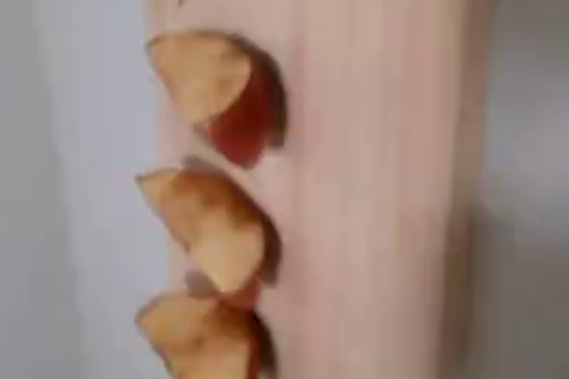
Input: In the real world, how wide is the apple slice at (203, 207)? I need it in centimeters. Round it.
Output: 2 centimeters.
